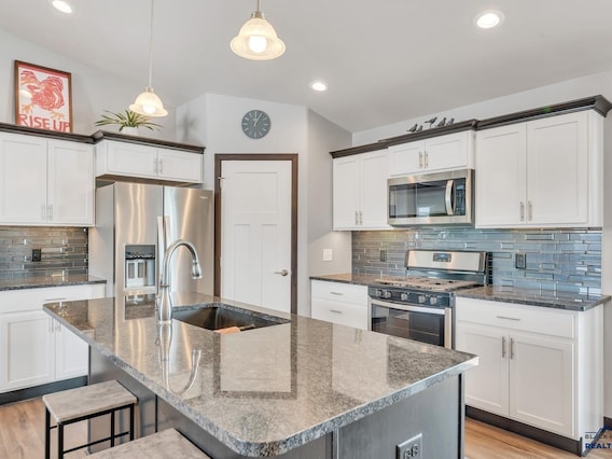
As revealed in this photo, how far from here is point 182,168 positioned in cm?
417

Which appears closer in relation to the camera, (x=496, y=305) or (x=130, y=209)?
(x=496, y=305)

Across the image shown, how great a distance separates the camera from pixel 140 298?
8.31 ft

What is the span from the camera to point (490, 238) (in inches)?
137

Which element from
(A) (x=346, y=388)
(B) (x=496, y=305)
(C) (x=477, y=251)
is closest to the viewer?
(A) (x=346, y=388)

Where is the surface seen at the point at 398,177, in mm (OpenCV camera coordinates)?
(821, -465, 3776)

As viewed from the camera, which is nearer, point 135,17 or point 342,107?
point 135,17

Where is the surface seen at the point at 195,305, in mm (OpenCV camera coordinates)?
(-618, 425, 2362)

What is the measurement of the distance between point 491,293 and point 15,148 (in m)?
3.91

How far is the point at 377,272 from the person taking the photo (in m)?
4.35

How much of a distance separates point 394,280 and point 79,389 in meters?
2.63

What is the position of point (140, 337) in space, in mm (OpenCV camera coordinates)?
(-645, 422, 1644)

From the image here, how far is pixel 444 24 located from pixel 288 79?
146 centimetres

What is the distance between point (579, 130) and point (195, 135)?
3370 millimetres

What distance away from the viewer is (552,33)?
2.59 meters

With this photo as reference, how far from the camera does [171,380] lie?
3.86 feet

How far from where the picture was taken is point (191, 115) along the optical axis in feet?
14.6

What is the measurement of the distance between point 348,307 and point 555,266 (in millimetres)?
1681

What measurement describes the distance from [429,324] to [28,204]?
3.42 metres

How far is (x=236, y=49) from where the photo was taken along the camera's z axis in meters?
1.89

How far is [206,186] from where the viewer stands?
4266 mm

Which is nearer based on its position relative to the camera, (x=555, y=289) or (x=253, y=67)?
(x=555, y=289)

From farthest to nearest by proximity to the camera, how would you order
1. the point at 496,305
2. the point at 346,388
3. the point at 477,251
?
the point at 477,251
the point at 496,305
the point at 346,388
